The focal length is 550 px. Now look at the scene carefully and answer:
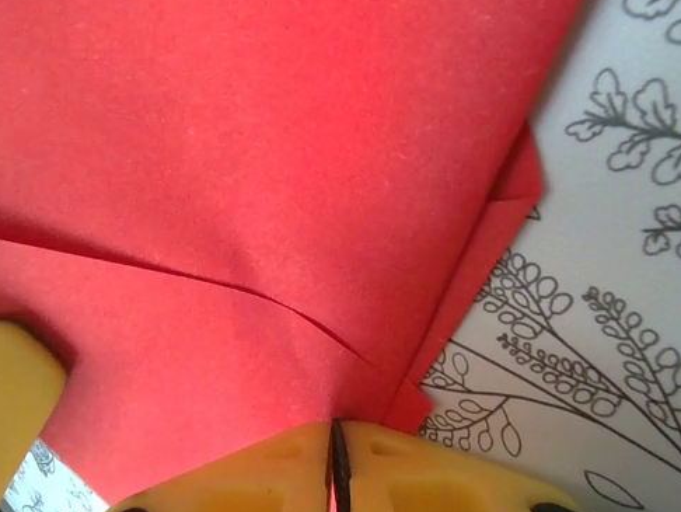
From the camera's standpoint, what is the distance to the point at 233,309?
8.4 cm

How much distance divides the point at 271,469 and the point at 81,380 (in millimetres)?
44

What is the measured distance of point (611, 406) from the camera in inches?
2.45

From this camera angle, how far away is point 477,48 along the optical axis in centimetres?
5.4

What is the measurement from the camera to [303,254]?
0.075m

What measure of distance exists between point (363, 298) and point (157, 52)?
4.1 cm

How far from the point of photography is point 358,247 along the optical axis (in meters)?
0.071

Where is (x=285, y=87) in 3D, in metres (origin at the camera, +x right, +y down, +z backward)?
(-0.007, -0.020, -0.064)

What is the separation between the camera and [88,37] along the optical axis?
69 millimetres

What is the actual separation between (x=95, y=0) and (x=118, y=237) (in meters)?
0.034

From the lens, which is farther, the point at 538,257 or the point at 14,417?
the point at 14,417

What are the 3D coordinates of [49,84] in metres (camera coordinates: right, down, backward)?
(-0.040, -0.024, -0.074)

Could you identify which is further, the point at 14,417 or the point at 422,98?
the point at 14,417

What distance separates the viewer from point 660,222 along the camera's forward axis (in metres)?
0.052

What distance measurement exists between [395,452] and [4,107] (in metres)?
0.075

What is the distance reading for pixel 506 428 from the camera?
73mm

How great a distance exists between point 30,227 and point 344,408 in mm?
57

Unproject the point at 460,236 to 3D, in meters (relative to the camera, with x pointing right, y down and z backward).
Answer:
(0.014, -0.002, -0.064)

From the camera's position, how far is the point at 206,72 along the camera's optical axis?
6.7 cm

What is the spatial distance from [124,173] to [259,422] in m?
0.047
